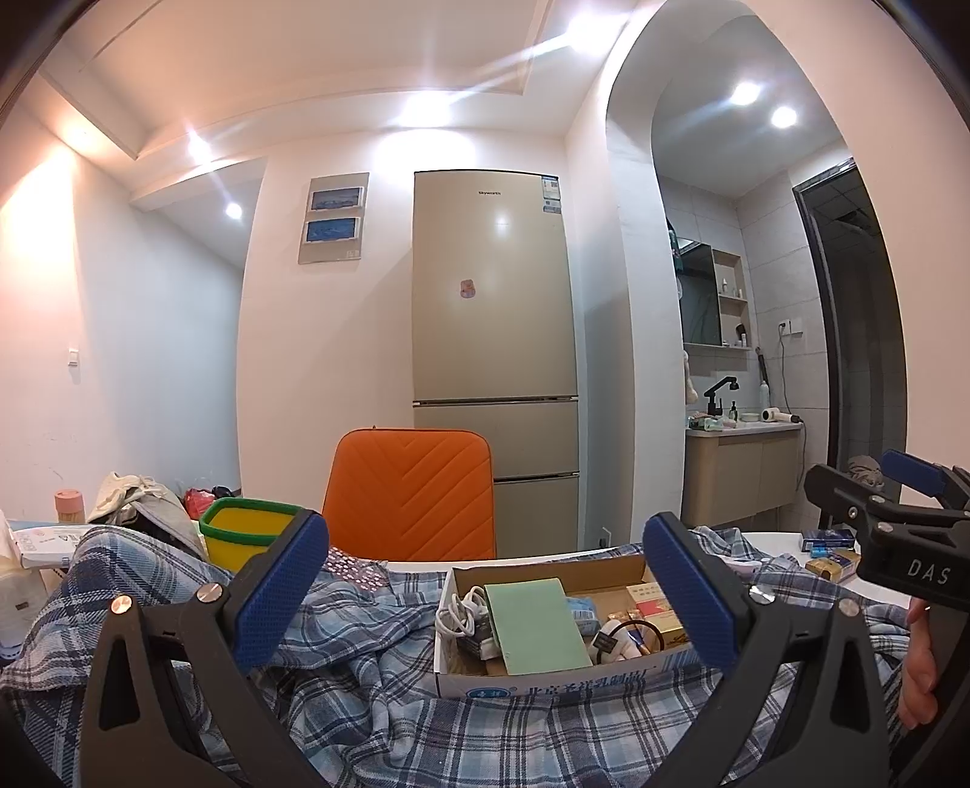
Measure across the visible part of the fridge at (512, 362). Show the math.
Physical size ≈ 51.1 cm
Opposite edges: (413, 365), (575, 361)
Apparent size = √((575 − 413)² + (365 − 361)²) = 162 px
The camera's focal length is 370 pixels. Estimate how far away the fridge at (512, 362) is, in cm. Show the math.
Depth = focal length × physical size ÷ apparent size = 370 × 51.1 ÷ 162 = 116.7 cm
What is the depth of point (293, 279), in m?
1.545
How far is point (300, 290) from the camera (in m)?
1.549
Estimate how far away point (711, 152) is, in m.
1.442
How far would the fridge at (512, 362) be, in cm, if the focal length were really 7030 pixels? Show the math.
Depth = focal length × physical size ÷ apparent size = 7030 × 51.1 ÷ 162 = 2217.5 cm
